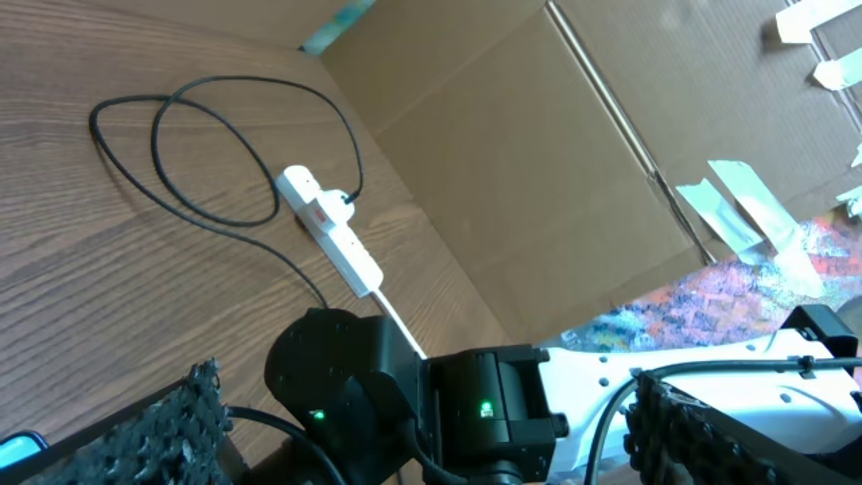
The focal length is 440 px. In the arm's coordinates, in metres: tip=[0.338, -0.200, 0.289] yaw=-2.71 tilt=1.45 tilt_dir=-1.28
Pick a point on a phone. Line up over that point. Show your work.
Phone: pixel (22, 443)
Where the gripper would land: below the image
Gap right in the image ≈ -0.025 m
Gap up in the image ≈ 0.081 m
Image right, in the arm's axes = (cos(yaw), sin(yaw)) = (cos(-2.71), sin(-2.71)) = (-0.908, -0.418)
Image up, in the arm's axes = (-sin(yaw), cos(yaw)) = (0.418, -0.908)
Move = gap right × image right + gap up × image up = -0.025 × (-0.908, -0.418) + 0.081 × (0.418, -0.908) = (0.057, -0.063) m
New position = tip + move = (0.338, -0.200) + (0.057, -0.063) = (0.395, -0.263) m
Distance to move = √(0.057² + (-0.063)²) = 0.085 m
Already lined up (within 0.02 m)? 0.085 ≥ 0.02, so no
